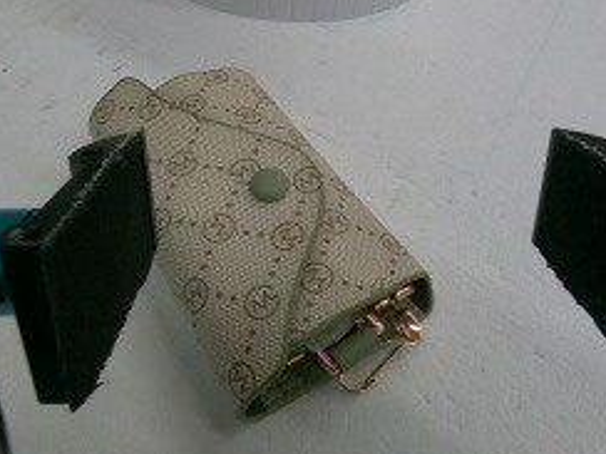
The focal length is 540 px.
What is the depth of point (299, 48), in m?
0.239
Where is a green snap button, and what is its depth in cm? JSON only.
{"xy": [269, 184], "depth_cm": 13.7}
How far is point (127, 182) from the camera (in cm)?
9.5
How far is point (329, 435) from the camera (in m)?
0.131
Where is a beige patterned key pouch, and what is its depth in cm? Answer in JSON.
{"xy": [301, 286], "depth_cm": 12.8}
